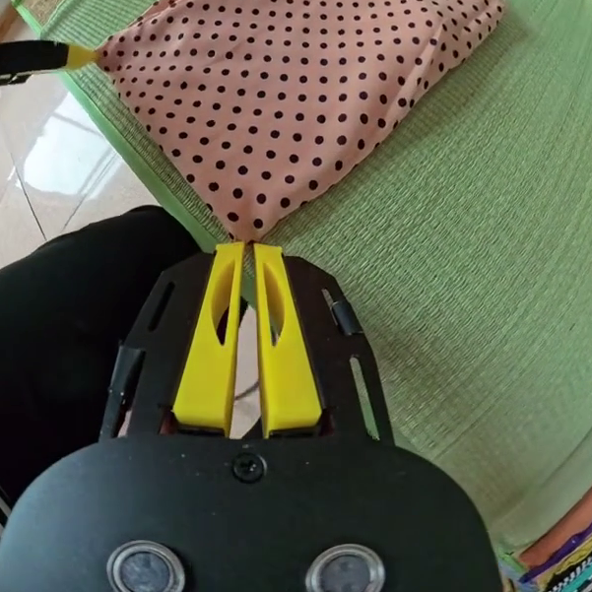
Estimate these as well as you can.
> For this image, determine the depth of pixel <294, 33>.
The depth is 6.3 inches.
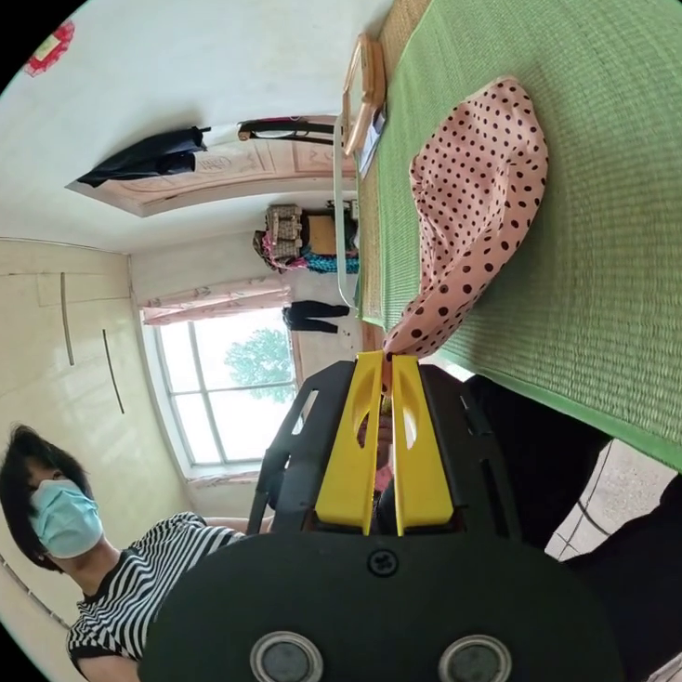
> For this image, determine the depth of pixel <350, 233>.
The depth is 81.9 inches.
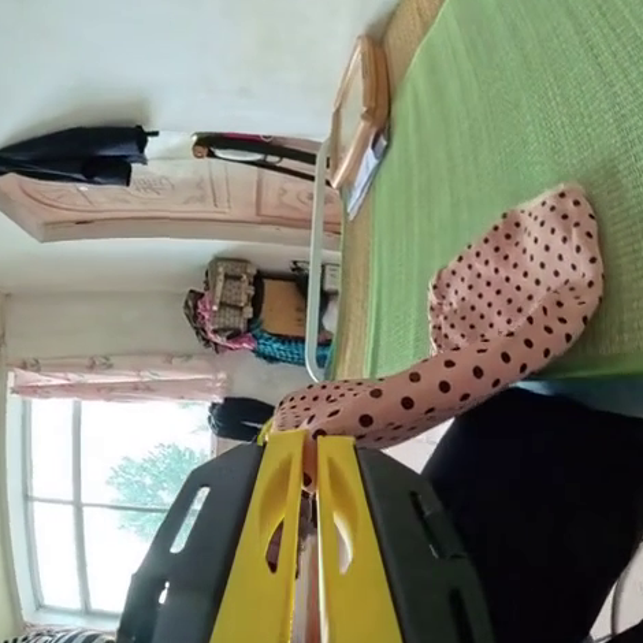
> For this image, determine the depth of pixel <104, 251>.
The depth is 88.6 inches.
